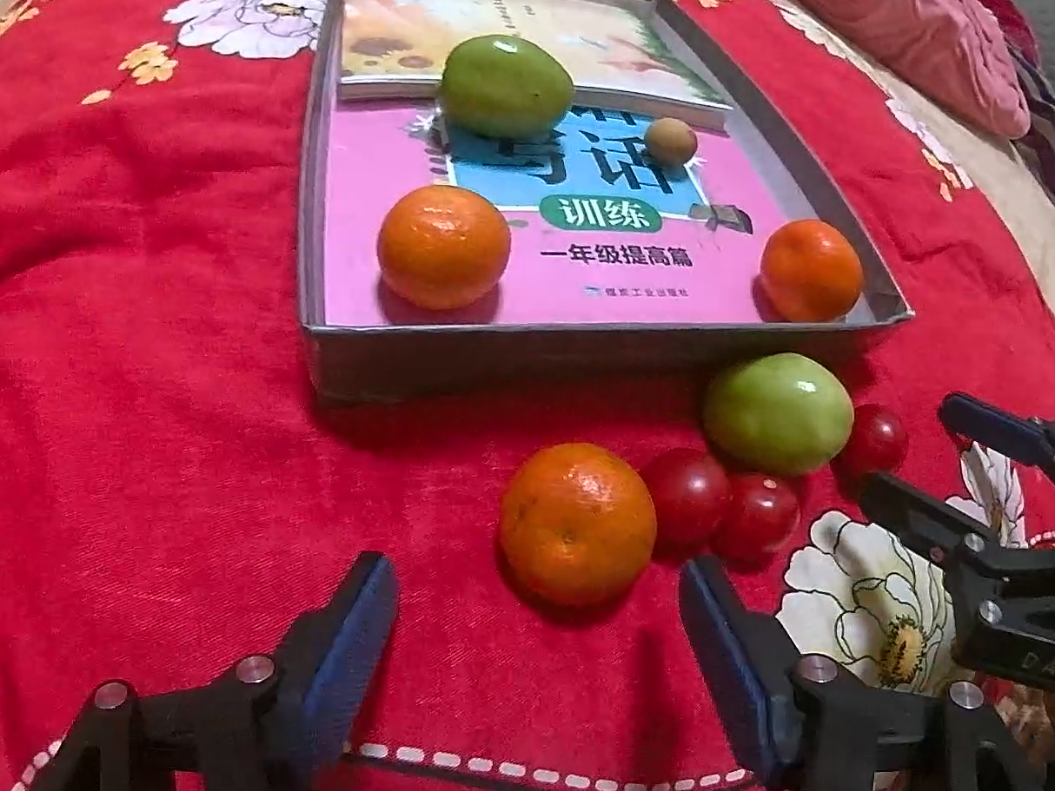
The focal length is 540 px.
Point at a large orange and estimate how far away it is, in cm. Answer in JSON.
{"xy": [577, 531], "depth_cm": 12.4}
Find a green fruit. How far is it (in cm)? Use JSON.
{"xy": [500, 88], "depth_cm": 17.1}
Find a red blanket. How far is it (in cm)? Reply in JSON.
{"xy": [103, 477], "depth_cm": 10.9}
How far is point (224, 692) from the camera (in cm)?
6.4
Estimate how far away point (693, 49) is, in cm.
27.6
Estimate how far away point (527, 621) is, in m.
0.13
